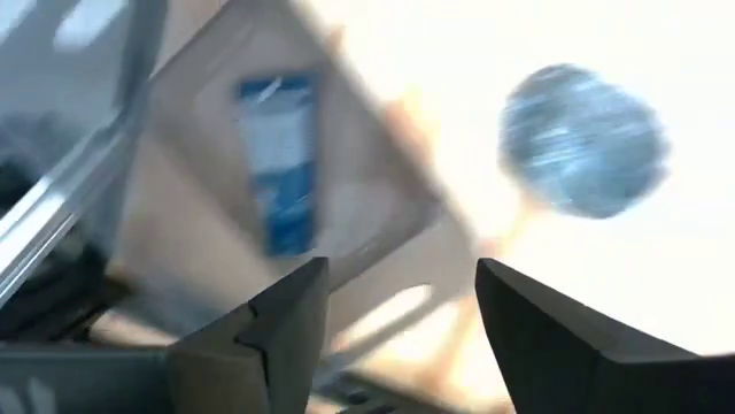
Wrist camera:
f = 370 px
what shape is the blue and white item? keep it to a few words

long thin rectangle

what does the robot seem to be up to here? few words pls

moving items to or from a bin

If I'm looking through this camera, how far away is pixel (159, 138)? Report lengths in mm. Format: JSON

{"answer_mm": 228}

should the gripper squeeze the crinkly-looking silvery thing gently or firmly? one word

gently

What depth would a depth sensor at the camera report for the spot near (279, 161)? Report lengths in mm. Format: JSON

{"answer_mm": 216}

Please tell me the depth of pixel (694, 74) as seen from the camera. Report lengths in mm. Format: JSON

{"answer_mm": 200}

